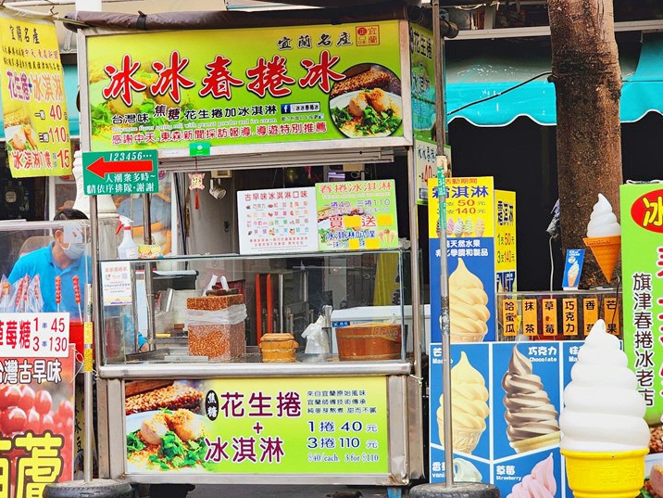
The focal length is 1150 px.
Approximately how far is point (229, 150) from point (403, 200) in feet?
13.3

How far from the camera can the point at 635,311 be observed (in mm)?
5551

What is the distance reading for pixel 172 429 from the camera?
20.6 ft

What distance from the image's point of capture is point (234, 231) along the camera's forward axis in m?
7.29

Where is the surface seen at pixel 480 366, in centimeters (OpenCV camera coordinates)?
(76, 60, 590)

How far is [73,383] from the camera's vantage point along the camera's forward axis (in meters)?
6.42

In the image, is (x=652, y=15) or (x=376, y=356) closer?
(x=376, y=356)

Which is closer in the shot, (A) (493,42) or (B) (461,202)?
(B) (461,202)

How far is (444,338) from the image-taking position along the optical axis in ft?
18.7

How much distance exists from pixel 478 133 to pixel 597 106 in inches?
136

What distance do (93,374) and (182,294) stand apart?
672 mm

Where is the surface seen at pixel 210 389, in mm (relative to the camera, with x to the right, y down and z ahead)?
(-658, 761, 6246)

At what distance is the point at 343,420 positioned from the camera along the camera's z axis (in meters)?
6.09

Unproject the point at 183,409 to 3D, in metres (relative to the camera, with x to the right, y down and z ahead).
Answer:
(-0.81, 0.88, 6.28)

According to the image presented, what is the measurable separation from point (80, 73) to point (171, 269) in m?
1.22

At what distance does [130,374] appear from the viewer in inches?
248

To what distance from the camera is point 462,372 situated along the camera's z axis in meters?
5.94

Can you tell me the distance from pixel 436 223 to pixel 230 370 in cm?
137

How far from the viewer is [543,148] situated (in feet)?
36.0

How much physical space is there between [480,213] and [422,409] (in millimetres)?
1109

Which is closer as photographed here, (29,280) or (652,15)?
(29,280)
